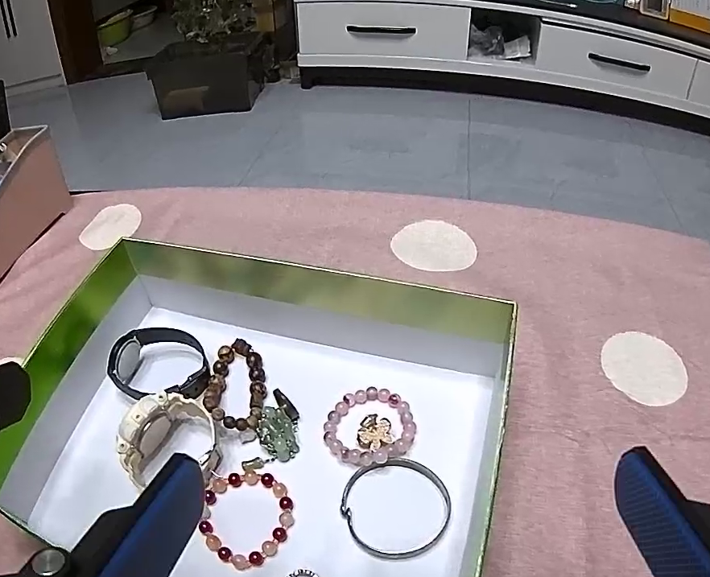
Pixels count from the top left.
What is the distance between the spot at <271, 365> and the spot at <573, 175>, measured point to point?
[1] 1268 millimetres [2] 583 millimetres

1

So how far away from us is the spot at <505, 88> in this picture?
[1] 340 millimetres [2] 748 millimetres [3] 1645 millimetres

3

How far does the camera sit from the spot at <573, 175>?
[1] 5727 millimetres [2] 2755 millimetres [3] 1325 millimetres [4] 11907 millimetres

3

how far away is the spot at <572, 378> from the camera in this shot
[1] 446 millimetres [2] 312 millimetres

2

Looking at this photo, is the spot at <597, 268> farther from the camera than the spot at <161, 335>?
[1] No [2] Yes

2

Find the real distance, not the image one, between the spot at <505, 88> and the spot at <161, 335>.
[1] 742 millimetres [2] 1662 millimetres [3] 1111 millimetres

2

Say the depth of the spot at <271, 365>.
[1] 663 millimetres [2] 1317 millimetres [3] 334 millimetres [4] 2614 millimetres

3

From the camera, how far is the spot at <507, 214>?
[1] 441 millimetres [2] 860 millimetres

1

